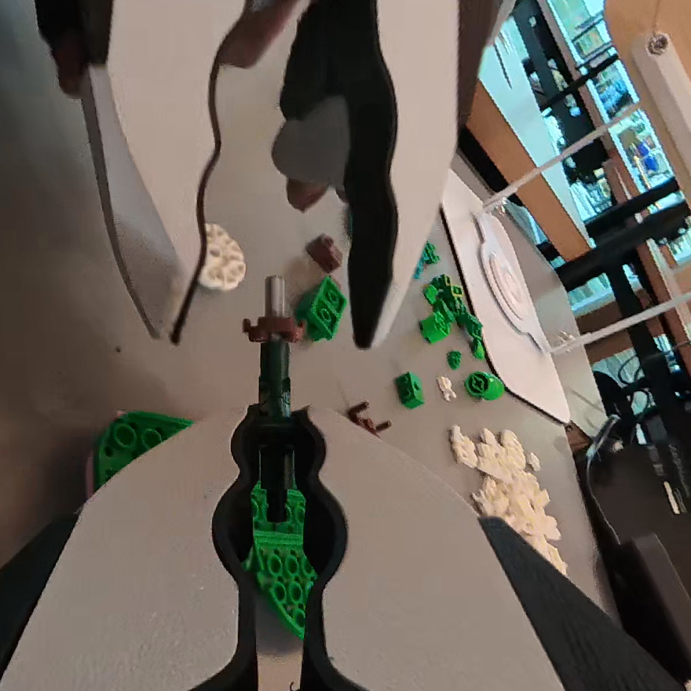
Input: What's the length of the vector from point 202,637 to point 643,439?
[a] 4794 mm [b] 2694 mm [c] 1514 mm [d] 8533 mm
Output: b
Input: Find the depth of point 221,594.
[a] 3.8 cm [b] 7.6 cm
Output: b
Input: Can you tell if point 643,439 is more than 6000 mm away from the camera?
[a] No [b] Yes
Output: a
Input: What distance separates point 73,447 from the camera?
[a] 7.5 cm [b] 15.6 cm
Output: b
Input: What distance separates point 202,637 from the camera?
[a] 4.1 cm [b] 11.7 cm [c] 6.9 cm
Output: c
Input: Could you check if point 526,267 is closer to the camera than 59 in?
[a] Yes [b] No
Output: a
